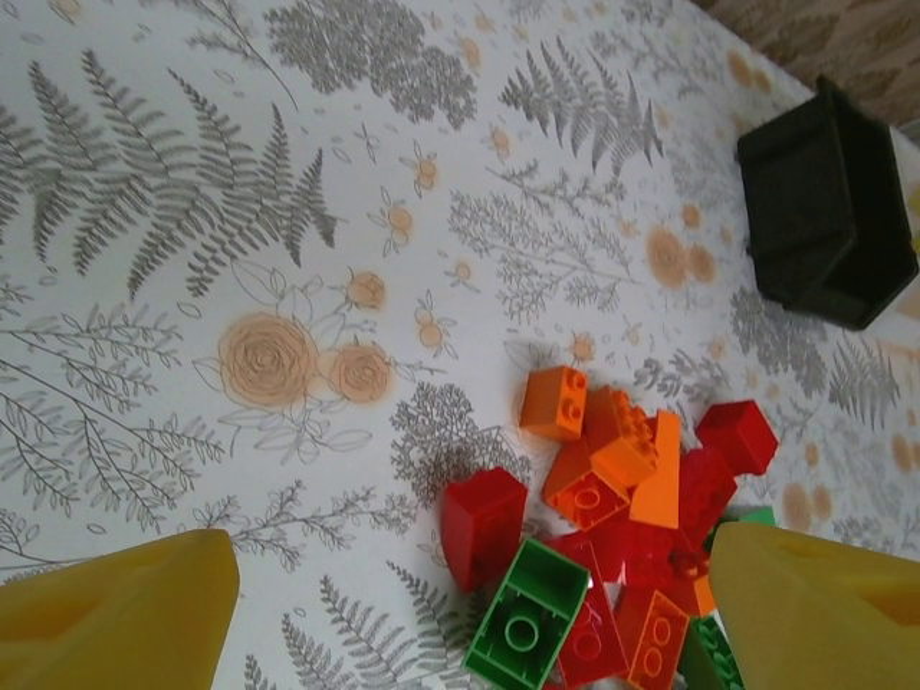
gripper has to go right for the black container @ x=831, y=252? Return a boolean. true
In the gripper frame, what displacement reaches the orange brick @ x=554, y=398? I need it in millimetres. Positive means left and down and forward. -43, 78, 177
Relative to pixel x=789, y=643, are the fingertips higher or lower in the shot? higher
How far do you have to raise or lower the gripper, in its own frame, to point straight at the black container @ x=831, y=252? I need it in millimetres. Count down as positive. 45
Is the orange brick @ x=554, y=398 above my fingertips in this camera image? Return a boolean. true
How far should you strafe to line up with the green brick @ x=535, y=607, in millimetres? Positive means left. -27
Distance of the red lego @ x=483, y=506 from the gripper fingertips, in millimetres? 147
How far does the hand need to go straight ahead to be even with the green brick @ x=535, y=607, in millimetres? 93
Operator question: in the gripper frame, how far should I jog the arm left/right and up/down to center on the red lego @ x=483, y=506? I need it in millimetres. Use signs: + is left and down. -6, 93
